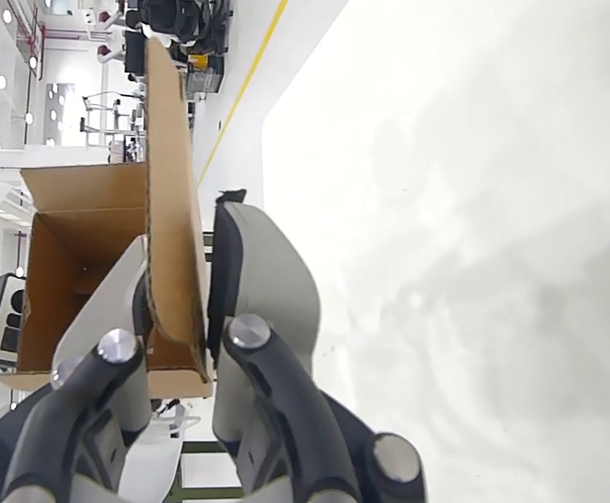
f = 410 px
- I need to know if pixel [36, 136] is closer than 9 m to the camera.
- Yes
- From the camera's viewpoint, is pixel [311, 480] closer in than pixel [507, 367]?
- Yes
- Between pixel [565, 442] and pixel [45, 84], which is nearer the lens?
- Pixel [565, 442]
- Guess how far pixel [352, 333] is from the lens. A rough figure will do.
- 0.42 m
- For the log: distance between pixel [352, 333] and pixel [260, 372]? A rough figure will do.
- 0.35 m
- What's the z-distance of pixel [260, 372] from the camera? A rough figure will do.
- 0.08 m
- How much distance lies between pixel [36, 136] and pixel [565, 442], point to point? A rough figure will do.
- 7.10 m
